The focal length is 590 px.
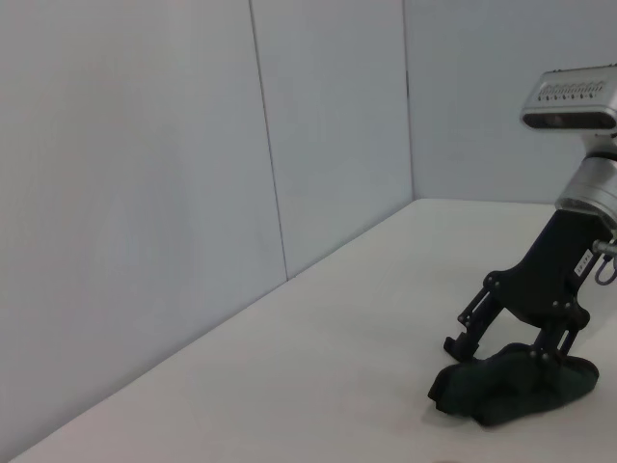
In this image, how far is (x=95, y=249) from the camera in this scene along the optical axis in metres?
0.54

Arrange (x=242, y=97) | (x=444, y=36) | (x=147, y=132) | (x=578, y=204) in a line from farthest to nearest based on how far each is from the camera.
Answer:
1. (x=444, y=36)
2. (x=242, y=97)
3. (x=147, y=132)
4. (x=578, y=204)

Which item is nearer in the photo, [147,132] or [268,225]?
[147,132]

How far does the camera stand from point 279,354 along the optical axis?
0.59 m

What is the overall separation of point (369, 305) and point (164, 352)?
234mm

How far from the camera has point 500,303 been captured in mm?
483

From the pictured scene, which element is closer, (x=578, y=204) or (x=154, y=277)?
(x=578, y=204)

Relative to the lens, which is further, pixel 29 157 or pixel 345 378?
pixel 345 378

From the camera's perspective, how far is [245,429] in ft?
1.59

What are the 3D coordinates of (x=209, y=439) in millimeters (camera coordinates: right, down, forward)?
(-75, 166, 479)

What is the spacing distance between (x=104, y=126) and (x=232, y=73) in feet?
0.59

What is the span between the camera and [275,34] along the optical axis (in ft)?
2.32

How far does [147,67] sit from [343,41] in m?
0.36

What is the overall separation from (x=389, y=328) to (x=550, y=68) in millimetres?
510

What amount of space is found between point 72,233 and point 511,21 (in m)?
0.71

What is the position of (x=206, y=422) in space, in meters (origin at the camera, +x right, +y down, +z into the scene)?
(-0.081, 0.159, 0.501)

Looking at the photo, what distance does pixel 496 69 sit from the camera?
0.92 meters

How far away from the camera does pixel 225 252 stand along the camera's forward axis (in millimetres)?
673

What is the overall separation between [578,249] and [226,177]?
37.1 cm

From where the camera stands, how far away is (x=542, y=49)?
2.876 ft

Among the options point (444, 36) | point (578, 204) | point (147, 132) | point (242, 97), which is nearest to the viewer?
point (578, 204)

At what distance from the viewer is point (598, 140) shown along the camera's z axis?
1.473 feet

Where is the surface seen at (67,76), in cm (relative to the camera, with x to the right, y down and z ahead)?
(-19.6, -13.2, 49.7)
